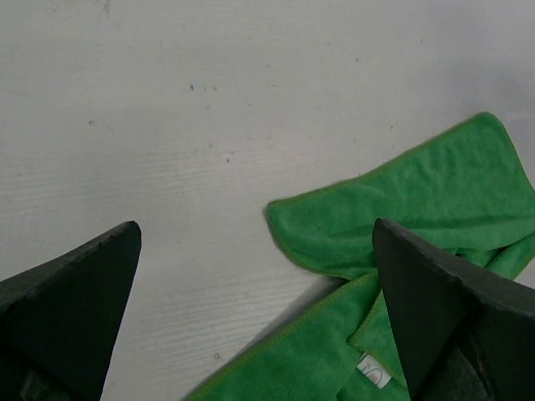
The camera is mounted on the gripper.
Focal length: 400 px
**Looking at this frame, how far are the fingertips from the green towel @ (436, 187)? If it isn't there, say "N/A".**
approximately 278 millimetres

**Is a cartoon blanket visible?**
no

